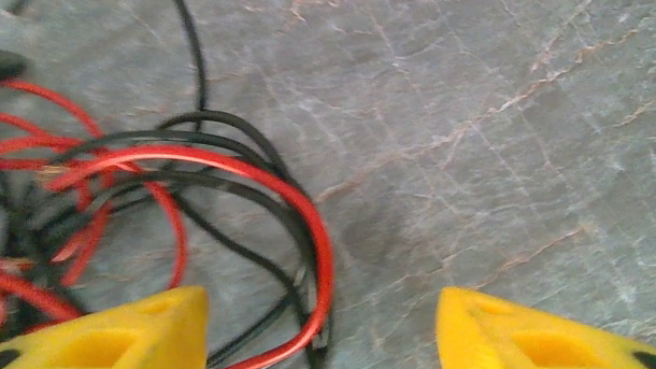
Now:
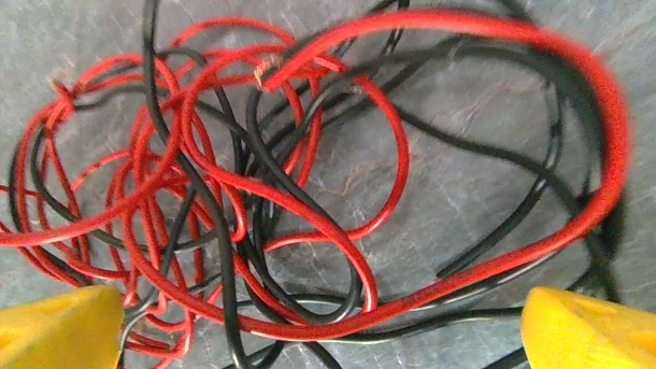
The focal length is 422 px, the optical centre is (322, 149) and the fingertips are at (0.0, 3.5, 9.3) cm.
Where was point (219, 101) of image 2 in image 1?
out of view
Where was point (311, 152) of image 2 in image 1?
[93, 239]
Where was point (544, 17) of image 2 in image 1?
[312, 151]
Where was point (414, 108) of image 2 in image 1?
[203, 206]
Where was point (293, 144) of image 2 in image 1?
[74, 230]
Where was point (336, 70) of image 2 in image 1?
[128, 170]
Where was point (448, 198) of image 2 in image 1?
[221, 291]
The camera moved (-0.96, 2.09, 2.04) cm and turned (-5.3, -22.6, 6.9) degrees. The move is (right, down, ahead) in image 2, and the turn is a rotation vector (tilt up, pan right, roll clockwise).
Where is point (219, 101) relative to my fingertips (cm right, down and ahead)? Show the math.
Same point in image 1: out of view, so can't triangulate
Depth by eye ≈ 16.3 cm
Right of the camera = (x - centre x) · depth / focal length = (219 - 322) · 16.3 / 422 = -4.0 cm
Down from the camera = (y - centre y) · depth / focal length = (101 - 149) · 16.3 / 422 = -1.9 cm
Offset = (right, down, depth) - fingertips = (-4.0, -1.9, 16.3) - (0.0, 3.5, 9.3) = (-4.0, -5.4, 7.0) cm
Is that point where the fingertips would close? no
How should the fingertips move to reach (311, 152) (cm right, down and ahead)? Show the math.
Same point in image 1: (93, 239)
Lens distortion: small
Corrected for the turn = (93, 239) rotated by (5.3, 22.6, -6.9) degrees = (288, 205)
Shift in y = 205 - 152 = 53 px
Pixels from centre = 205 - 149 = 56 px
Depth = (focal length · move down - pixels from centre · move ahead) / shift = (422 · 2.09 - 56 · 2.04) / 53 = (881.98 - 114.24) / 53 = 767.74 / 53 = 14.5 cm
Right of the camera = (x - centre x) · depth / focal length = (311 - 322) · 14.5 / 422 = -0.4 cm
Down from the camera = (y - centre y) · depth / focal length = (152 - 149) · 14.5 / 422 = 0.1 cm
Offset = (right, down, depth) - fingertips = (-0.4, 0.1, 14.5) - (0.0, 3.5, 9.3) = (-0.4, -3.4, 5.2) cm
Is that point where the fingertips would close? no
